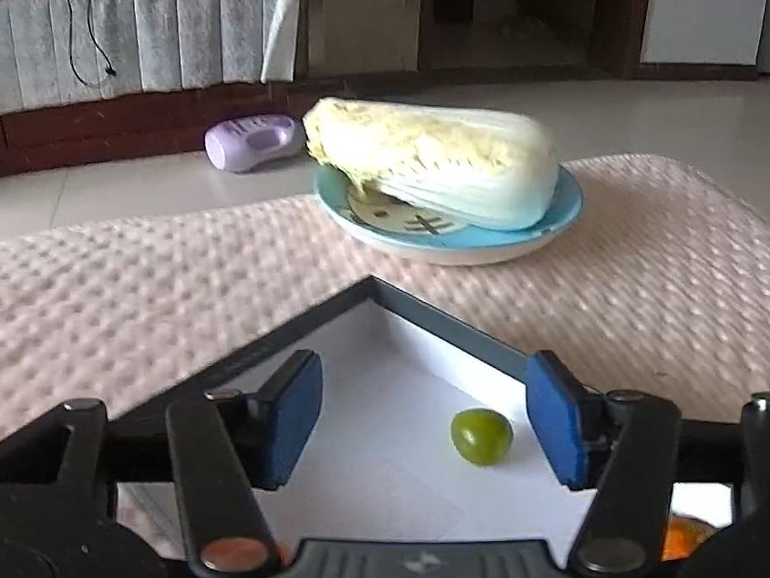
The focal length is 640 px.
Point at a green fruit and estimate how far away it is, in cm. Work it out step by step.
Pixel: (480, 433)
Opposite edges: (451, 437), (512, 437)
Size in pixels = 512 - 451 = 61 px
Real size ≈ 2.8 cm
Distance = focal length · real size / size in pixels = 640 · 2.8 / 61 = 29.4 cm
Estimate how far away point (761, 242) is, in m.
0.487
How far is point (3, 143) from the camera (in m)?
1.481
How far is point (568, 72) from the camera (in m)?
2.691
